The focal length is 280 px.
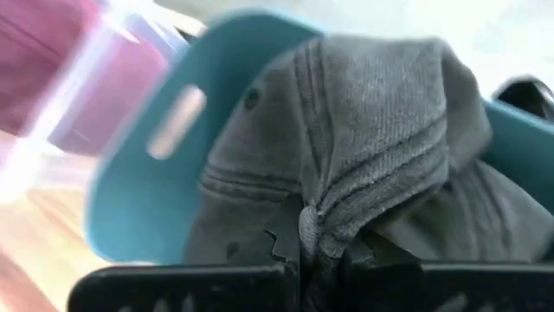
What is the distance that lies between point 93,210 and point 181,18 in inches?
10.39

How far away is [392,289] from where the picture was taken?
0.04m

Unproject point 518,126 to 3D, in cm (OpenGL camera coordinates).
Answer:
(10.7, 1.3, -12.5)

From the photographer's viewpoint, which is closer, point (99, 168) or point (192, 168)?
point (99, 168)

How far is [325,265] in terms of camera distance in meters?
0.07

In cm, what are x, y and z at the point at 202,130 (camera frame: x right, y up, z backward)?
(-6.4, 2.1, -22.9)

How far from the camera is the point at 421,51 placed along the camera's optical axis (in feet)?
0.32

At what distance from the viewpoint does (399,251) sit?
62 millimetres

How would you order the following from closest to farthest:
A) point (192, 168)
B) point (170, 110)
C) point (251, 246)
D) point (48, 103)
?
point (251, 246) < point (48, 103) < point (170, 110) < point (192, 168)

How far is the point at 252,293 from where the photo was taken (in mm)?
35

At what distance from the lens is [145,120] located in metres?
0.18

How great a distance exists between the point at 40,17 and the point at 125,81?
97mm

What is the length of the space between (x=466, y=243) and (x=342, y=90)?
84 mm

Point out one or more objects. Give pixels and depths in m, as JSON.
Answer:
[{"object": "dark grey cloth hat", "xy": [363, 156], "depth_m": 0.085}]

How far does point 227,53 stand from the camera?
0.20 metres

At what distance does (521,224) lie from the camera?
115 millimetres

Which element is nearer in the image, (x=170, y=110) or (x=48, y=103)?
(x=48, y=103)
